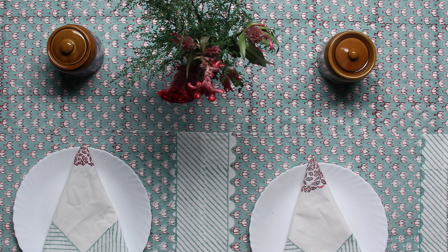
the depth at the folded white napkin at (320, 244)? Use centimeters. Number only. 105.3
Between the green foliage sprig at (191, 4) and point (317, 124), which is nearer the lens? green foliage sprig at (191, 4)
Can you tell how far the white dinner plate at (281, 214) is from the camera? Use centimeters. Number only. 107.7
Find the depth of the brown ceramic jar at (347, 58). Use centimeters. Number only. 100.7
